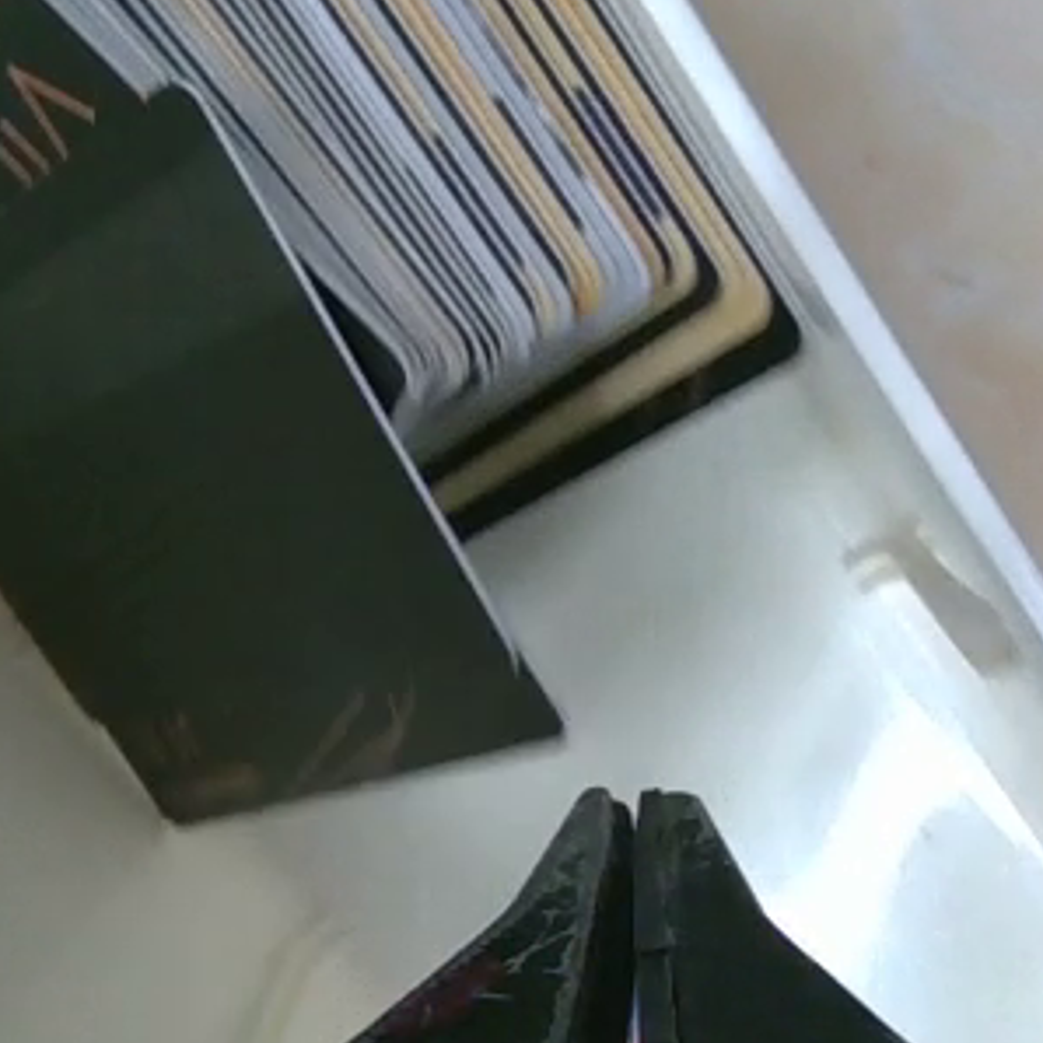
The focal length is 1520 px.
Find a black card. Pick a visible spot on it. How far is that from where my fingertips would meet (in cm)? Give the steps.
Where the fingertips would meet: at (643, 815), depth ≈ 14.9 cm
Black card: at (162, 470), depth ≈ 13.6 cm
Ahead = object depth − fingertip depth = 13.6 − 14.9 = -1.3 cm
Right of the fingertips ≈ -4.3 cm
Down from the fingertips ≈ -3.3 cm
Total distance = √(ahead² + right² + down²) = √((-1.3)² + (-4.3)² + (-3.3)²) = 5.6 cm
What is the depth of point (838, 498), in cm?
19.5
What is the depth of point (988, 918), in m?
0.209
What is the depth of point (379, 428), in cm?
12.1
